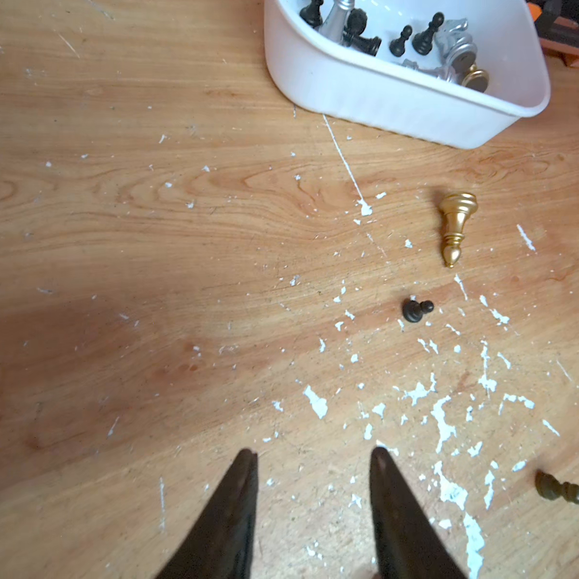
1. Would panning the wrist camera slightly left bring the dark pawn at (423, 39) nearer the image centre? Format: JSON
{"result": "no"}
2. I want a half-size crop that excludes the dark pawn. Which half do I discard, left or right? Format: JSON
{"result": "right"}
